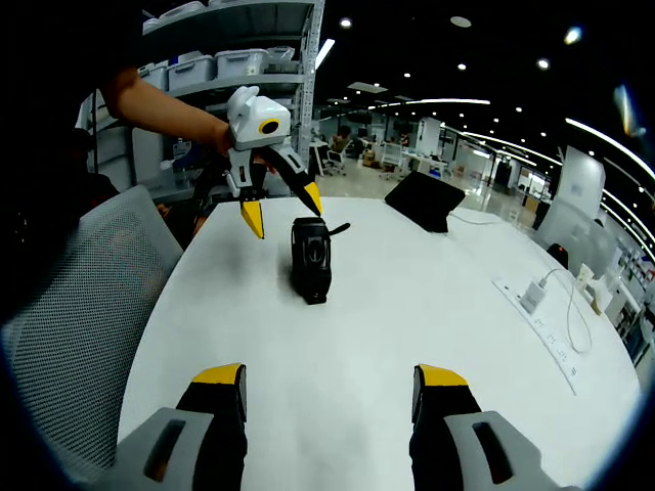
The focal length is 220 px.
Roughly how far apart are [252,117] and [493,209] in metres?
4.428

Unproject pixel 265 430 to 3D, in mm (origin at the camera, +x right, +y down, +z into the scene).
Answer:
(-54, 142, 135)

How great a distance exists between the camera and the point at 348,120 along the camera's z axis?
492.5 cm

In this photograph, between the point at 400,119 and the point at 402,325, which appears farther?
the point at 400,119

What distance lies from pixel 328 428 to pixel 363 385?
2.20 inches

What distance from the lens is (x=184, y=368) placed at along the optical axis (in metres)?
0.166

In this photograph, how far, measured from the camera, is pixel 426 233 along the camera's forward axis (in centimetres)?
49.0

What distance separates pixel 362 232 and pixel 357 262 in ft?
0.383

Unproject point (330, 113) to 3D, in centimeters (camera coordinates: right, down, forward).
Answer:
(-1.2, -404.8, 494.1)

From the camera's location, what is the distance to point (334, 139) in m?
4.444

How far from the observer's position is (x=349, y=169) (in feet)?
15.310

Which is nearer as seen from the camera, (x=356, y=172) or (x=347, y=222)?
(x=347, y=222)

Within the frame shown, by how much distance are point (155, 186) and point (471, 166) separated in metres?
5.903

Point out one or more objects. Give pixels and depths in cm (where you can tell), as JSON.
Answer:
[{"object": "grey mesh chair", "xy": [72, 307]}, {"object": "tape measure", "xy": [310, 259], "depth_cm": 25.4}]

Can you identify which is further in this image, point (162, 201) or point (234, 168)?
point (162, 201)

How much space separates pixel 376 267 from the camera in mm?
351

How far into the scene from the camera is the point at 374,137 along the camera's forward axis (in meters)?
4.956

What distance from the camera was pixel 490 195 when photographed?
143.77 inches
